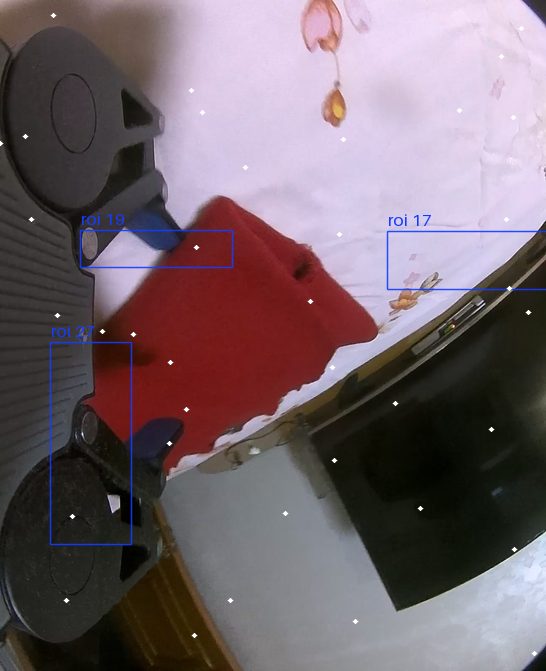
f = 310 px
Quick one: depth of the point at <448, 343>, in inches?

28.5 inches

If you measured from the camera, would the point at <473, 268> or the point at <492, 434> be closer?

the point at <473, 268>

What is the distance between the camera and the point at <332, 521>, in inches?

41.0 inches

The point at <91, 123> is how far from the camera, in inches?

2.0 inches

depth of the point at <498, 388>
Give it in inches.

24.6 inches

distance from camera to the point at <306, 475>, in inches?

45.0 inches

